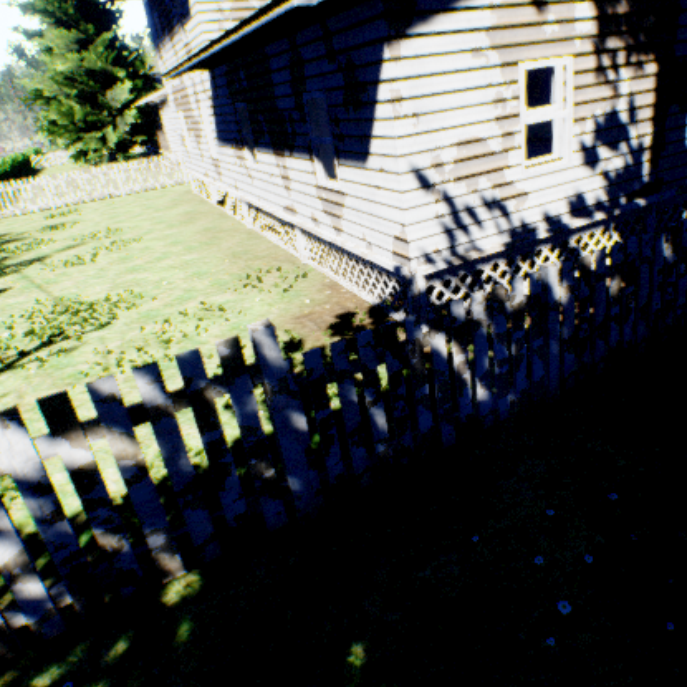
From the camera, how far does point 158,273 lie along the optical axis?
1336cm

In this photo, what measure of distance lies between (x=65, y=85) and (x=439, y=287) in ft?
131

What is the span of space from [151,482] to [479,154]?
576cm

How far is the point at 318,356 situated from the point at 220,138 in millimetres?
13537

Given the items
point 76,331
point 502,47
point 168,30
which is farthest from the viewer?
point 168,30

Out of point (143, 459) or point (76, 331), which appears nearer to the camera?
point (143, 459)

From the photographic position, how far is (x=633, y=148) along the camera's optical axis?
8.28 metres

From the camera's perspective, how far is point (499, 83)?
22.5 ft

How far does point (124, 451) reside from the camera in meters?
4.08

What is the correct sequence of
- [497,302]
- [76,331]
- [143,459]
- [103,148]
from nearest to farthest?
[143,459] → [497,302] → [76,331] → [103,148]

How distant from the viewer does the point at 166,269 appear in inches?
538

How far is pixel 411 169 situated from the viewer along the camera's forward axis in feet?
22.3

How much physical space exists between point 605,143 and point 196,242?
38.0 ft

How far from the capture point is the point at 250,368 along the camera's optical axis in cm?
430

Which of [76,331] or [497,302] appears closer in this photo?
[497,302]

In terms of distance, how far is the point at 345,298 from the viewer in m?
9.84

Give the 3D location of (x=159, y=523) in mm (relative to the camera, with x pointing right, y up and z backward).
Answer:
(-1400, -1377, -4405)

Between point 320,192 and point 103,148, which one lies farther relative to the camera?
point 103,148

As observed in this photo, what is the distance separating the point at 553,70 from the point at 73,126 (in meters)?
34.9

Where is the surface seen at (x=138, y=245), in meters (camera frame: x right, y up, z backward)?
(-6.19, 3.02, -16.57)

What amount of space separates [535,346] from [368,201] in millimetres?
3660

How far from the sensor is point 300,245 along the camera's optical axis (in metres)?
11.9

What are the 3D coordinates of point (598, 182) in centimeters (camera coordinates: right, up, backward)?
(423, 265, -822)
